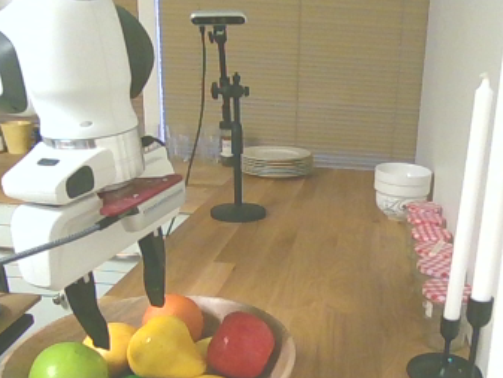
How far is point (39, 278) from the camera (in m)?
0.51
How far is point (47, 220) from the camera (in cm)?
49.5
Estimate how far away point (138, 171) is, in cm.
56.1
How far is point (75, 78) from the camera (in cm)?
49.4
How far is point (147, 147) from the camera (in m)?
0.63
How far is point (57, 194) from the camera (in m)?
0.49
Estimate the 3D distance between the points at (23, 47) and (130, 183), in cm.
14.8
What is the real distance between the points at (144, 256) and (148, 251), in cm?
1.0
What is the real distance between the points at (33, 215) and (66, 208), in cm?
2.6
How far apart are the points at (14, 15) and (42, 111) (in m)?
0.08
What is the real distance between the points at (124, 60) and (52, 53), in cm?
6.1
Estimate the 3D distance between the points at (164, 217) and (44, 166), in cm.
16.0
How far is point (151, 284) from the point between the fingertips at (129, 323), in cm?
4.9
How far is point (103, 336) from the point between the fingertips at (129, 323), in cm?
5.0
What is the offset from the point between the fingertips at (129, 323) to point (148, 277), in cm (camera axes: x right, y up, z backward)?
1.6, 5.0, -1.7
